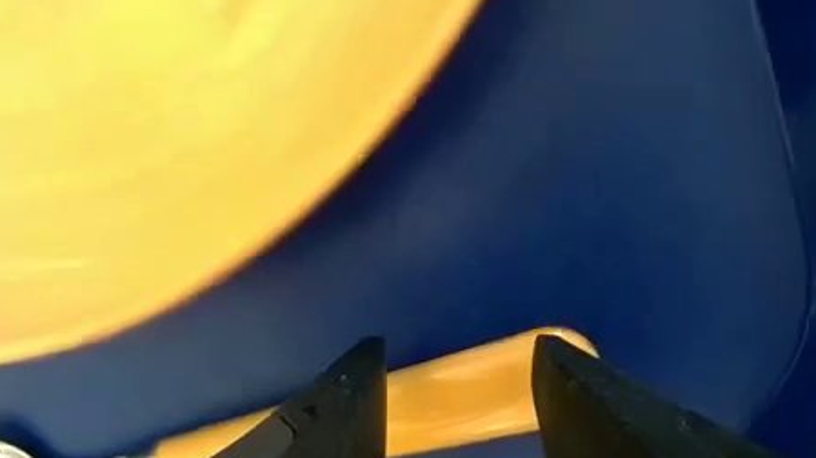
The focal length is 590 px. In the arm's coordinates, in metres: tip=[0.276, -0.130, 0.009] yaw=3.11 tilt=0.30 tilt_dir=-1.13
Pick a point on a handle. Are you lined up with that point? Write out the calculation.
Handle: at (460, 402)
Spot straight below the gripper: (467, 339)
Error right in the picture ≈ -0.002 m
Error up in the picture ≈ -0.014 m
Picture right, in the arm's axes = (cos(yaw), sin(yaw)) = (cos(3.11), sin(3.11)) = (-1.000, 0.032)
Picture up, in the arm's axes = (-sin(yaw), cos(yaw)) = (-0.032, -1.000)
Move = error right · picture right + error up · picture up = -0.002 · (-1.000, 0.032) + (-0.014) · (-0.032, -1.000) = (0.002, 0.014) m
Goal = tip + move = (0.276, -0.130) + (0.002, 0.014) = (0.278, -0.116) m
Distance to move = √(0.002² + 0.014²) = 0.014 m
Lined up (within 0.02 m)? 0.014 < 0.02, so yes
